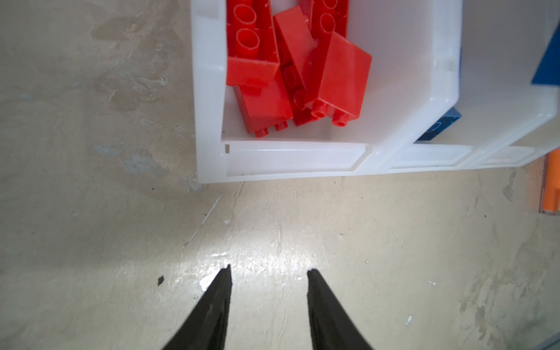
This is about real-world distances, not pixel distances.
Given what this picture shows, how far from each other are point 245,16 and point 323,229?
0.520 ft

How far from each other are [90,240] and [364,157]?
17.7 cm

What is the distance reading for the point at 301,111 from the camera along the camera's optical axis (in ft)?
0.483

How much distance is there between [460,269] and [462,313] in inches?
2.19

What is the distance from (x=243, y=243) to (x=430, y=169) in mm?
170

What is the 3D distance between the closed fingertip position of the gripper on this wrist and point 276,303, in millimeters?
85

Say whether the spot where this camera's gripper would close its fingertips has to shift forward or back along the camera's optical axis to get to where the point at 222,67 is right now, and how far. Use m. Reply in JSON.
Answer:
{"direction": "back", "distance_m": 0.030}

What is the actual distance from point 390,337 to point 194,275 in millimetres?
218

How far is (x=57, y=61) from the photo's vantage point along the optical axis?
0.357 ft

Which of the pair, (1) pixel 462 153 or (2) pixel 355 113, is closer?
(2) pixel 355 113

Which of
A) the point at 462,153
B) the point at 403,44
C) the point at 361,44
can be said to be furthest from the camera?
the point at 462,153

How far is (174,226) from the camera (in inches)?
5.22

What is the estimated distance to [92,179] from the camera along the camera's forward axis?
11.6cm

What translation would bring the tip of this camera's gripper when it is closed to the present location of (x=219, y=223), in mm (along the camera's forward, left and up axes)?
(49, 37, 14)

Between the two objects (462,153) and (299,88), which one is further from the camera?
(462,153)

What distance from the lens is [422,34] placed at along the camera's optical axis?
102mm

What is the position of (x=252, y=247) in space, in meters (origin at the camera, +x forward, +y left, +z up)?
(0.152, 0.014, -0.057)

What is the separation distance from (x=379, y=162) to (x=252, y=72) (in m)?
0.100

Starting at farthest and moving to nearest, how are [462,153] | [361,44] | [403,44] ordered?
1. [462,153]
2. [361,44]
3. [403,44]

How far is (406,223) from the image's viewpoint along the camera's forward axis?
0.213m

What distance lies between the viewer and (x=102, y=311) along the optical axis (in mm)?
120

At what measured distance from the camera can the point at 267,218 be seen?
0.156 meters

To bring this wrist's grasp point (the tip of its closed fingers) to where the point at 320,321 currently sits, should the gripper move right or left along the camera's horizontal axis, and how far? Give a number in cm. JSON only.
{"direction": "right", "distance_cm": 1.9}

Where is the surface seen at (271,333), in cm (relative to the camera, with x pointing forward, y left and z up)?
(16.0, -0.1, -12.5)

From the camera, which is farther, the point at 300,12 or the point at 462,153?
the point at 462,153

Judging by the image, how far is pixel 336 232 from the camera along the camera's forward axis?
0.180 metres

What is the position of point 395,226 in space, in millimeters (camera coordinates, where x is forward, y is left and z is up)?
(207, -131, -57)
